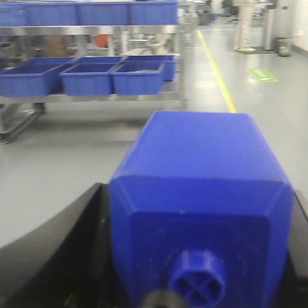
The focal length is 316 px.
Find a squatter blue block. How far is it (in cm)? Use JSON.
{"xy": [201, 154], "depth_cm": 9.1}
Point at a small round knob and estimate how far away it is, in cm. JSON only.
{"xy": [198, 282], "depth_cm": 7.3}
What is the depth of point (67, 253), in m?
0.077
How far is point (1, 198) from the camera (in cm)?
181.0
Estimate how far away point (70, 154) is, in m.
2.255
